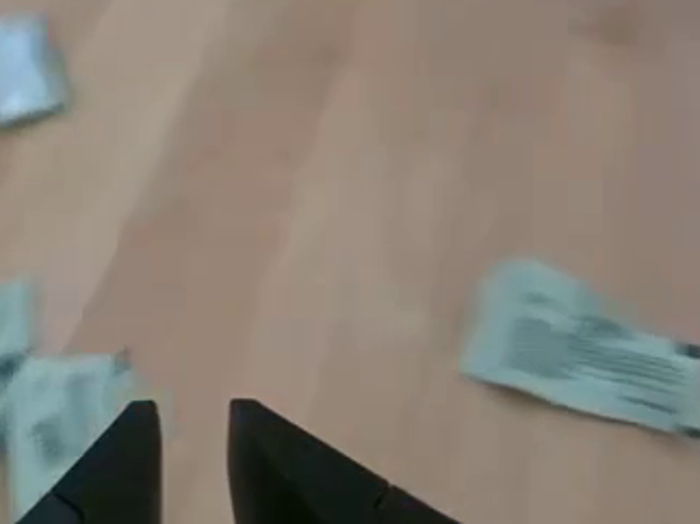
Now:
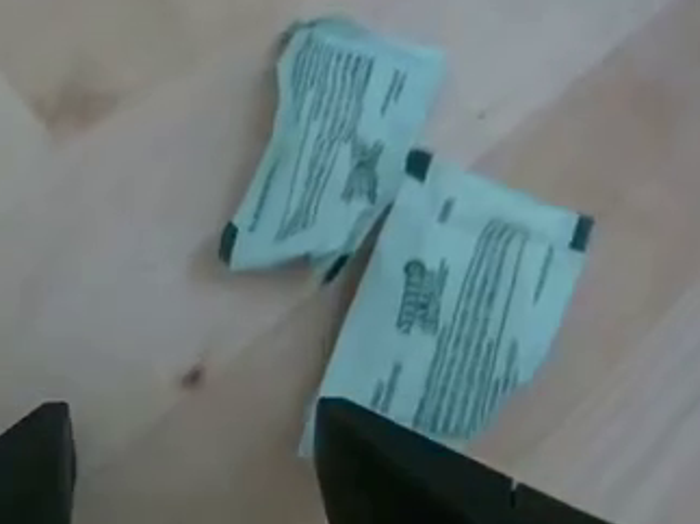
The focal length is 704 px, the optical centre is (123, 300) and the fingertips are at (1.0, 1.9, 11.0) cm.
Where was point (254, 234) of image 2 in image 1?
out of view
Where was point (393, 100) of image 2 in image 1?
[3, 325]
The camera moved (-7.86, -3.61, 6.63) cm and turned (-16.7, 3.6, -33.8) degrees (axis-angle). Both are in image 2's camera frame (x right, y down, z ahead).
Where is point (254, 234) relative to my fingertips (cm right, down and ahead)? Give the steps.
In image 1: out of view, so can't triangulate
Depth by eye: about 11.8 cm
Right of the camera = (x - centre x) * depth / focal length = (254 - 123) * 11.8 / 704 = 2.2 cm
Down from the camera = (y - centre y) * depth / focal length = (234 - 300) * 11.8 / 704 = -1.1 cm
Offset = (right, down, depth) - fingertips = (2.2, -1.1, 11.8) - (1.0, 1.9, 11.0) = (1.2, -3.0, 0.8) cm
Between the fingers? no
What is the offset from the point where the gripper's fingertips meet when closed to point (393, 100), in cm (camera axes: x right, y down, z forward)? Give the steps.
In image 1: (3, 325)
Lens distortion: small
Corrected for the turn = (3, 325) rotated by (16.7, -3.6, 33.8) degrees = (21, 37)
Disparity in x = 21 - 393 = -372 px
Pixels from centre = 21 - 123 = -102 px
Depth = (focal length * move right - pixels from centre * move ahead) / disparity = (704 * (-7.86) - (-102) * 6.63) / (-372) = (-5533.44 - (-676.26)) / (-372) = -4857.18 / (-372) = 13.1 cm
Right of the camera = (x - centre x) * depth / focal length = (393 - 123) * 13.1 / 704 = 5.0 cm
Down from the camera = (y - centre y) * depth / focal length = (100 - 300) * 13.1 / 704 = -3.7 cm
Offset = (right, down, depth) - fingertips = (5.0, -3.7, 13.1) - (1.0, 1.9, 11.0) = (4.0, -5.6, 2.1) cm
Between the fingers? no
